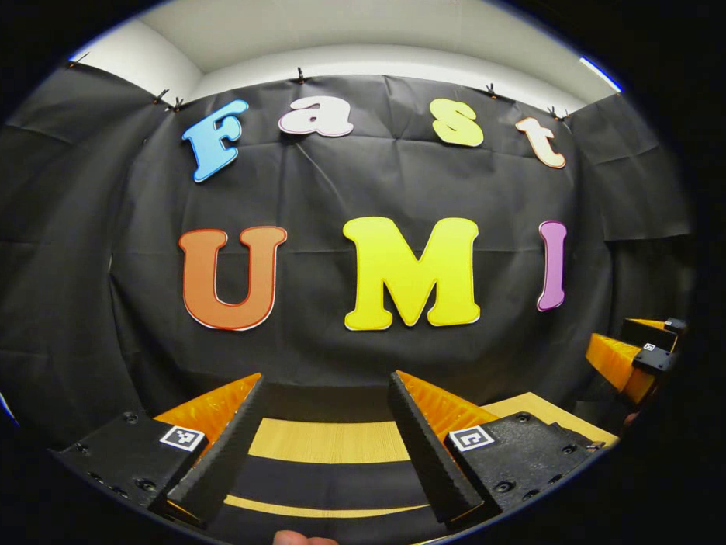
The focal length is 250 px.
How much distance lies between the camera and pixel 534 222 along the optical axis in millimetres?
571

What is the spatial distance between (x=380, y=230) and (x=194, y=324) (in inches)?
21.10

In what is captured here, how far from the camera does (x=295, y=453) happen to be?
0.425m

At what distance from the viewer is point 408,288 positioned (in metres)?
0.540

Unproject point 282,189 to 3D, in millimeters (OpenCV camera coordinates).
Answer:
(-190, -232, 548)

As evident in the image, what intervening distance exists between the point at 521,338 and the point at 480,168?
0.535 metres

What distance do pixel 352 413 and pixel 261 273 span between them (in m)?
0.483

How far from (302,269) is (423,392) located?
47.0 centimetres

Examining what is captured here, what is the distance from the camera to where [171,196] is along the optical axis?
526mm

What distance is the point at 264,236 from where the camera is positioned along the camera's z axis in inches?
21.37

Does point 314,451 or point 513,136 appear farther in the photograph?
point 513,136

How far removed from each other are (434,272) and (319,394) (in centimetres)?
44.6

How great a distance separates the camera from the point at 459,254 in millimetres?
554

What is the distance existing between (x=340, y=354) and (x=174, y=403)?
59.7 centimetres

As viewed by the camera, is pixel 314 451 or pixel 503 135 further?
pixel 503 135

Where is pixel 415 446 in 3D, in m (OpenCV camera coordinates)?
(0.026, 0.087, 0.083)

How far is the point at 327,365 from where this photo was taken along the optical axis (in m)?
0.549

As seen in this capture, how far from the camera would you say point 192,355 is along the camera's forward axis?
1.686ft

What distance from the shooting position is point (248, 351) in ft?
1.743

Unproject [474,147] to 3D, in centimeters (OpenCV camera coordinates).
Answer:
(32.7, -39.7, 57.2)
